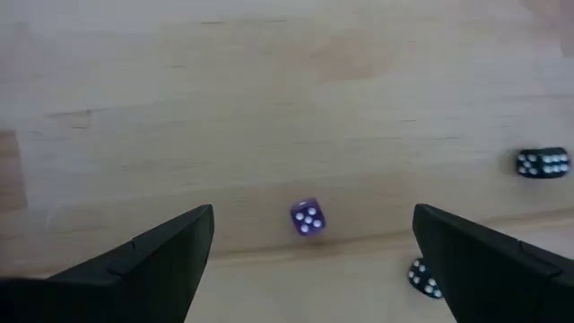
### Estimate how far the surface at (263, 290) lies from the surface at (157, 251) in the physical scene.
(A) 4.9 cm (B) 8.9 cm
B

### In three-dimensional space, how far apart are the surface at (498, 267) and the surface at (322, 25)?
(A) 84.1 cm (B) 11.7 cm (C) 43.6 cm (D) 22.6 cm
B

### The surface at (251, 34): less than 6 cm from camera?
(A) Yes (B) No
B

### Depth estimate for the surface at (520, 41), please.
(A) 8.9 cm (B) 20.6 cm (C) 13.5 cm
C

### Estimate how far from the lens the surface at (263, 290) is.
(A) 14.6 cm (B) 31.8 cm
A

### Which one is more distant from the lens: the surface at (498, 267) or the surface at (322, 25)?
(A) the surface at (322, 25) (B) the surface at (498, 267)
A

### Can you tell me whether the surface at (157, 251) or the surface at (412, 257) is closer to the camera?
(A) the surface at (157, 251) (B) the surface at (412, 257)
A

